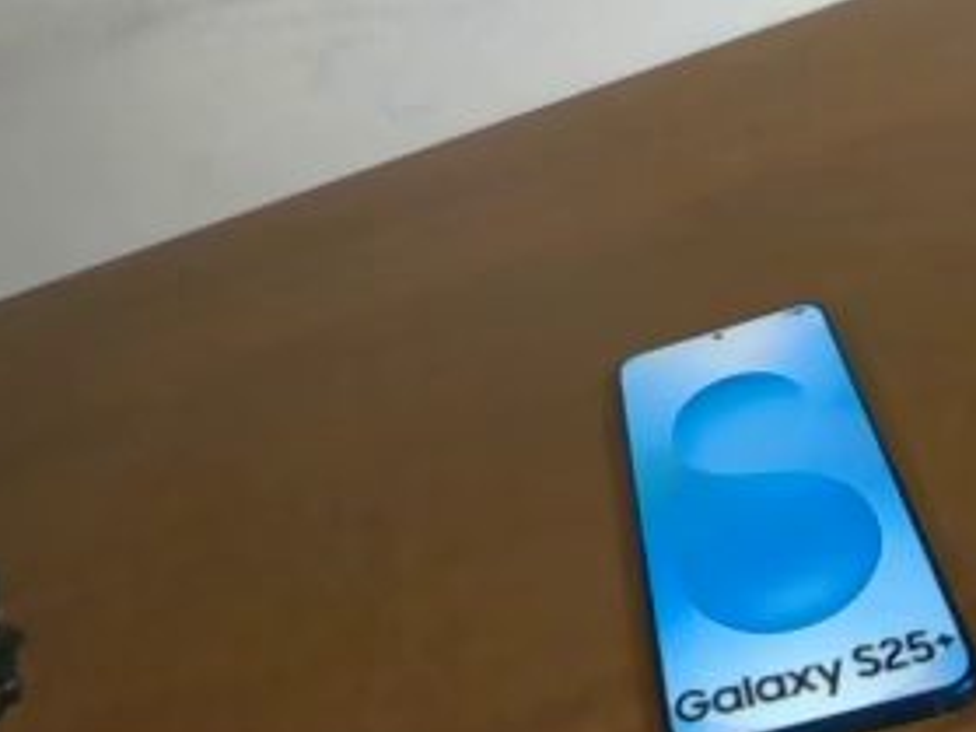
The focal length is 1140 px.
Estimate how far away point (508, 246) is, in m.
0.513
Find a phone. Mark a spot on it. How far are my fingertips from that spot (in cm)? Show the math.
Where the fingertips would meet: pixel (532, 636), depth ≈ 9.5 cm
Phone: pixel (816, 653), depth ≈ 28.1 cm
Ahead = object depth − fingertip depth = 28.1 − 9.5 = 18.6 cm
Right of the fingertips ≈ 6.9 cm
Down from the fingertips ≈ 7.0 cm
Distance = √(ahead² + right² + down²) = √(18.6² + 6.9² + 7.0²) = 21.0 cm
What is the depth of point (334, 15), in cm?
60.1
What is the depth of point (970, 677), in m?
0.263
